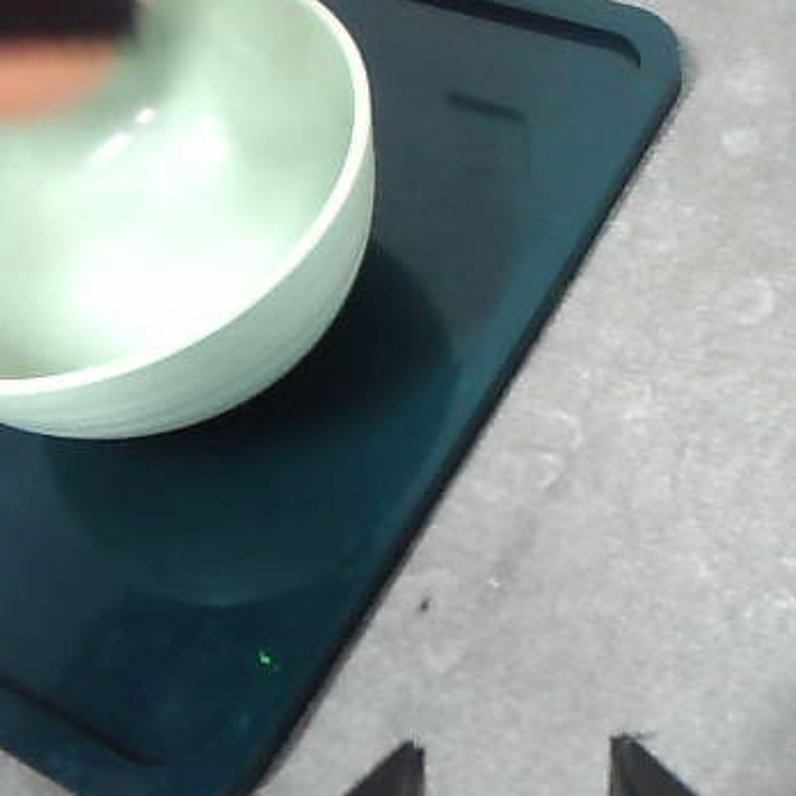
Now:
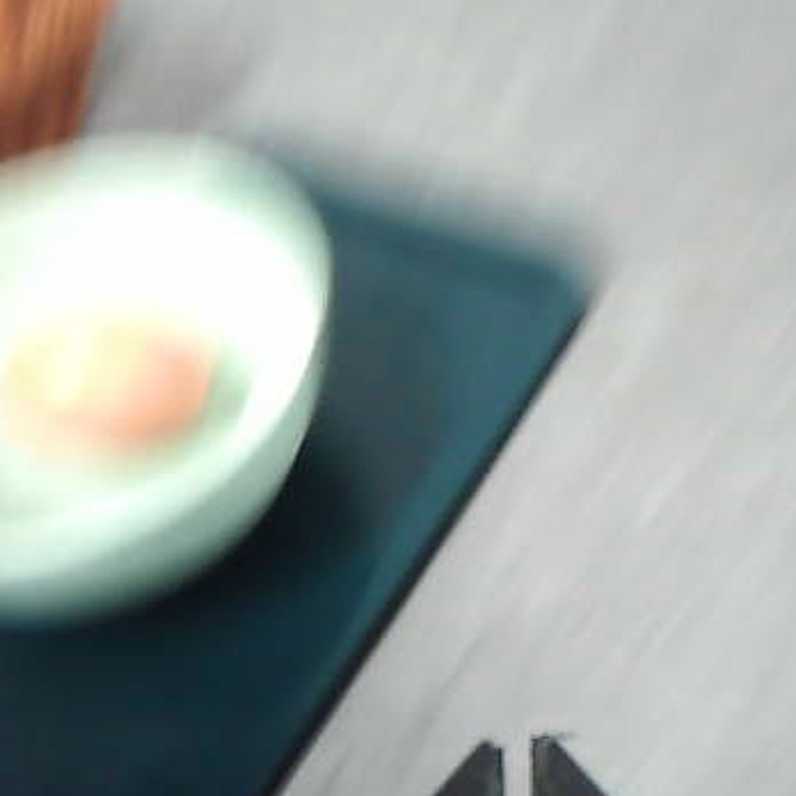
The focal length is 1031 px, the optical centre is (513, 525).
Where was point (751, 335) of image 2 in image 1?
out of view
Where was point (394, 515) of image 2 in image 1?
[474, 331]
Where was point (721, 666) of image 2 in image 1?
out of view
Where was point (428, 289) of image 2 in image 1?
[505, 69]
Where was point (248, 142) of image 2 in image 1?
out of view
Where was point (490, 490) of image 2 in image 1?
[579, 299]
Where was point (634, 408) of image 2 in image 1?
[742, 198]
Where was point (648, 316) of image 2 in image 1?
[758, 88]
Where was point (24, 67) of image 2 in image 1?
out of view
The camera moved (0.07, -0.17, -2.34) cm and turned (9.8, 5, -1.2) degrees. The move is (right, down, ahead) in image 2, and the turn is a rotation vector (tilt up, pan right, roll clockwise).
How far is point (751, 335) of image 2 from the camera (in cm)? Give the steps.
Same point in image 1: out of view, so can't triangulate
Estimated depth ≈ 35.1 cm
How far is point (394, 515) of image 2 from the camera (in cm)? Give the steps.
Same point in image 1: (474, 331)
Lens distortion: small
Without the rotation = (474, 331) rotated by (-9.8, -5, 1.2) degrees = (387, 507)
Shift in y = 507 - 515 = -8 px, too small to triangulate
Estimated depth ≈ 30.7 cm
